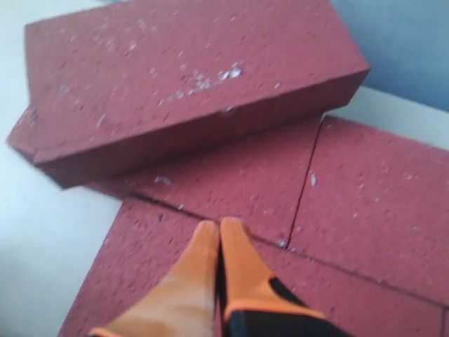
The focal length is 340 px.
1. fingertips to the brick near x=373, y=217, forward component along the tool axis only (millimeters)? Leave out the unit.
125
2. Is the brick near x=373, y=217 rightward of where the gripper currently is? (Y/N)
Y
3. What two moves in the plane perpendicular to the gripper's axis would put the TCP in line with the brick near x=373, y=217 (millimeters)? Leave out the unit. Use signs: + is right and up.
115, -65
